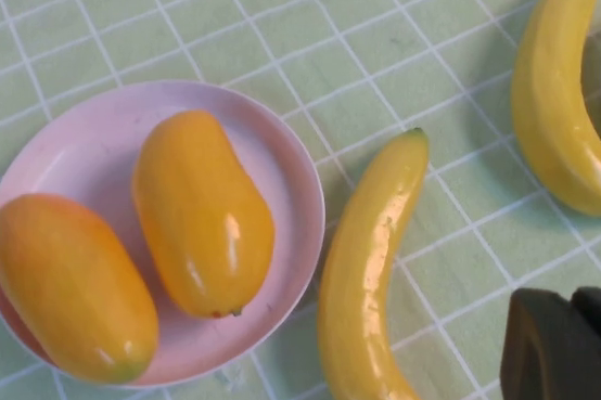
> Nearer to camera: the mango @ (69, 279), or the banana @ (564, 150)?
mango
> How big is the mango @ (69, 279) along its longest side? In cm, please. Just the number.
10.6
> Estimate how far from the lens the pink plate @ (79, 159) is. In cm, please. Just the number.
39.8
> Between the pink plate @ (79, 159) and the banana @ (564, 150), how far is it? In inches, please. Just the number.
11.0
